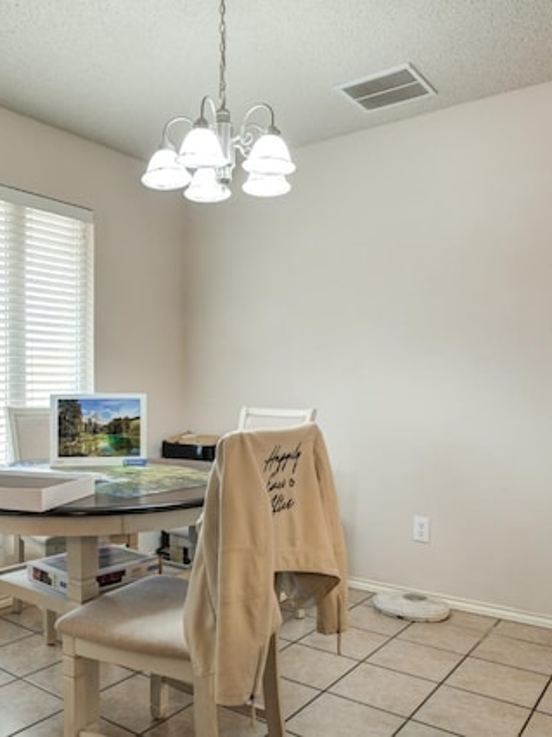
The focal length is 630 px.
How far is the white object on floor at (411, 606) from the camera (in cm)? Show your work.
Endpoints: (371, 601), (450, 612)
Physical span ≈ 37.5 cm
Apparent span = √((450 − 371)² + (612 − 601)²) = 80 px
Distance from the camera = focal length × physical span ÷ apparent span = 630 × 37.5 ÷ 80 = 295.3 cm
